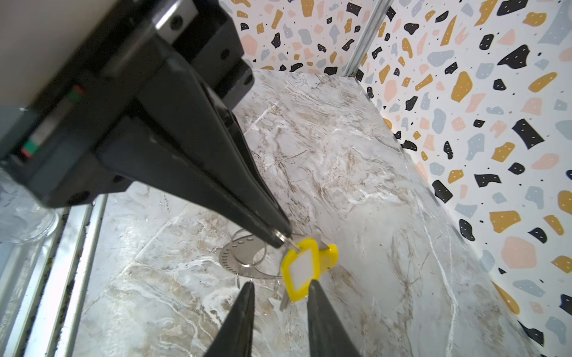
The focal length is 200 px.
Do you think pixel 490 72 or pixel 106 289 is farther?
pixel 490 72

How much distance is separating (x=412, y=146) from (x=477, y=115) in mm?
165

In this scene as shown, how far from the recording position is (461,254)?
1.457 feet

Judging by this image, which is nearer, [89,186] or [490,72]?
[89,186]

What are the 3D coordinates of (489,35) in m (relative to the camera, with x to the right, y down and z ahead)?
(0.447, -0.284, 0.430)

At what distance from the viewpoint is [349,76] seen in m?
0.820

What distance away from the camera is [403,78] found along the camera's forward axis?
61.9 centimetres

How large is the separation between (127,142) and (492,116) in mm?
637

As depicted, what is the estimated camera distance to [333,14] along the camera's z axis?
0.654 meters

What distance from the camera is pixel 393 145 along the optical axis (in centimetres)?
60.2

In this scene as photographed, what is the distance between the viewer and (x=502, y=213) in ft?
1.408

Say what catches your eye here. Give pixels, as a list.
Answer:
- yellow tag (301,271)

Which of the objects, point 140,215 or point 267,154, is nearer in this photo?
point 140,215

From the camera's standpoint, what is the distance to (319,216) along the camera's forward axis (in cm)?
41.0

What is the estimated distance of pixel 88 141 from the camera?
0.228 feet

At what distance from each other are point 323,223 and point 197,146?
362 millimetres

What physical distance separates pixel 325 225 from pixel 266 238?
12.99 inches

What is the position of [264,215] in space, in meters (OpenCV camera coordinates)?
(-0.008, 0.017, 0.092)
